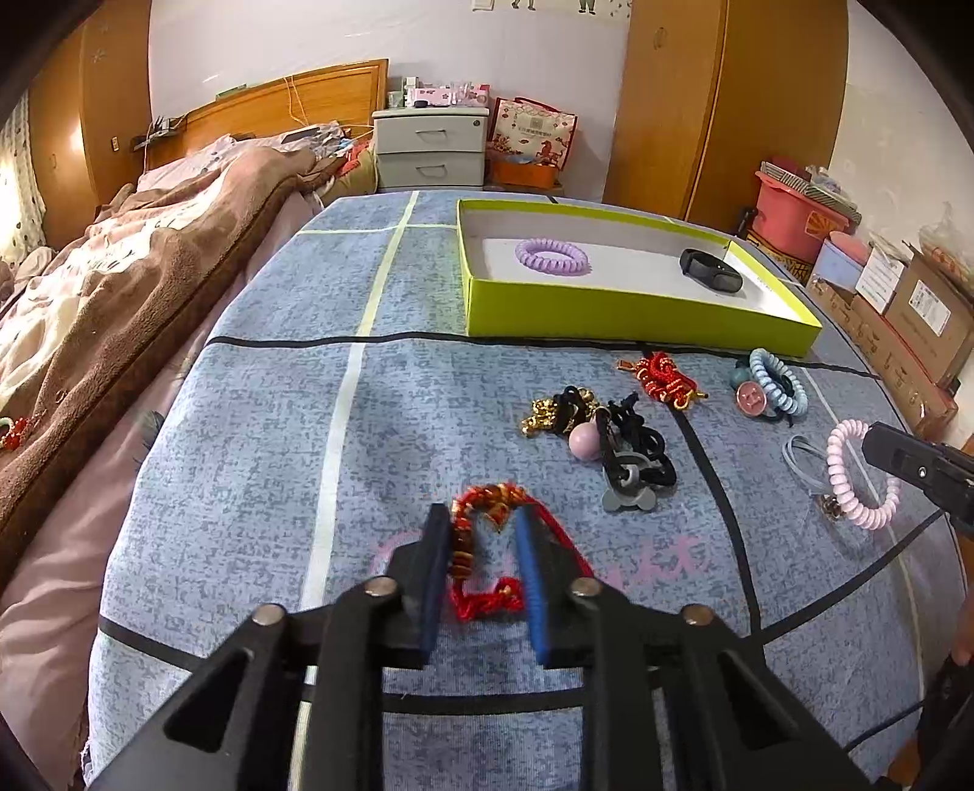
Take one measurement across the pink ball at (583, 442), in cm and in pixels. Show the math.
Real size ≈ 1.4 cm
Edges: (582, 423), (585, 460)
Apparent size = √((585 − 582)² + (460 − 423)²) = 37 px
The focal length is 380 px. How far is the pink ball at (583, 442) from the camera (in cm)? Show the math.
Depth = focal length × real size ÷ apparent size = 380 × 1.4 ÷ 37 = 14.4 cm
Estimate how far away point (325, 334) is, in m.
0.185
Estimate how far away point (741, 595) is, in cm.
10.3
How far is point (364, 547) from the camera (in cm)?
11.5
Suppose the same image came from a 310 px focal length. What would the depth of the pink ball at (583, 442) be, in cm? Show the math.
Depth = focal length × real size ÷ apparent size = 310 × 1.4 ÷ 37 = 11.7 cm
